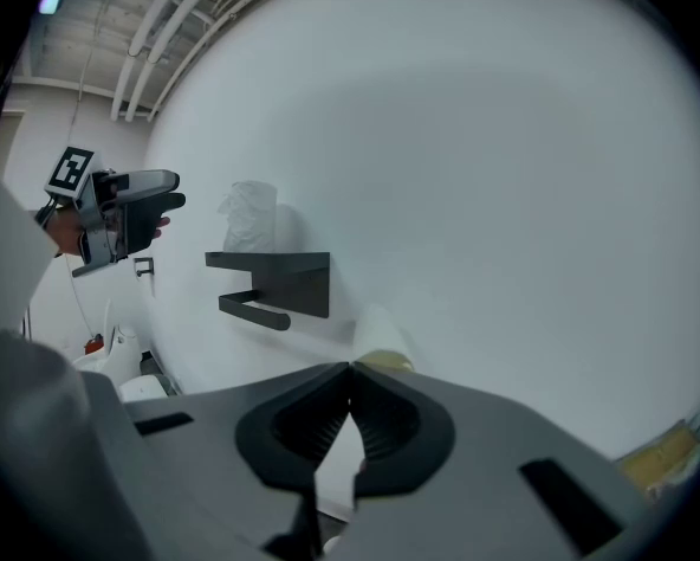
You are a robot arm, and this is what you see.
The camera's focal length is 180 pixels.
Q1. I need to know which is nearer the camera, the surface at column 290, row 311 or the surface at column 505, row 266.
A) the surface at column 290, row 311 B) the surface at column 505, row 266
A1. B

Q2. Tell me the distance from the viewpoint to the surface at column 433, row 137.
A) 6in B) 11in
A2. A

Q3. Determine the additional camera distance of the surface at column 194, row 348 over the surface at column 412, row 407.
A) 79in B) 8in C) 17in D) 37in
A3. C

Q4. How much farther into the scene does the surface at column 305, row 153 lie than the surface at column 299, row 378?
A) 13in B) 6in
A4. B

